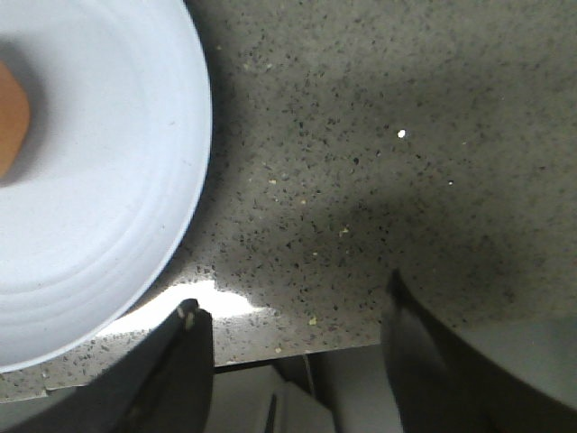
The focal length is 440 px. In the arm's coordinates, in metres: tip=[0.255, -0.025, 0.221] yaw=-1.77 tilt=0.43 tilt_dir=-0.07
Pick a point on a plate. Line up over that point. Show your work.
Plate: pixel (101, 188)
Going straight down, the gripper lands at: (308, 284)
Gap right in the picture ≈ -0.103 m
Gap up in the picture ≈ 0.051 m
Picture right, in the arm's axes = (cos(yaw), sin(yaw)) = (cos(-1.77), sin(-1.77)) = (-0.198, -0.980)
Picture up, in the arm's axes = (-sin(yaw), cos(yaw)) = (0.980, -0.198)
Move = gap right × picture right + gap up × picture up = -0.103 × (-0.198, -0.980) + 0.051 × (0.980, -0.198) = (0.070, 0.091) m
Target = tip + move = (0.255, -0.025) + (0.070, 0.091) = (0.325, 0.066) m
Length of the move = √(0.070² + 0.091²) = 0.115 m
Lined up to begin with (within 0.02 m)? 0.115 ≥ 0.02, so no
